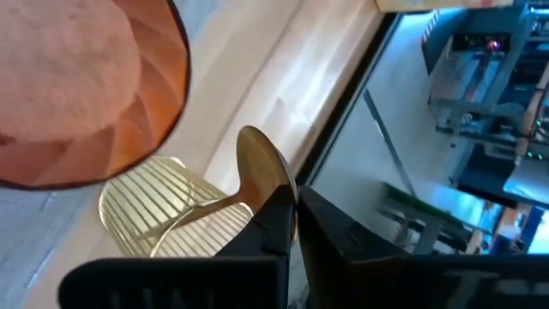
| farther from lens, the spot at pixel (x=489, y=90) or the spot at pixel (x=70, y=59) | spot at pixel (x=489, y=90) |
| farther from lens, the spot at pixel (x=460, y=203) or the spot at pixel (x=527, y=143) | spot at pixel (x=460, y=203) |
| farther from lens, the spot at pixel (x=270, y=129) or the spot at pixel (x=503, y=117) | spot at pixel (x=503, y=117) |
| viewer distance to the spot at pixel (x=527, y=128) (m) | 2.45 |
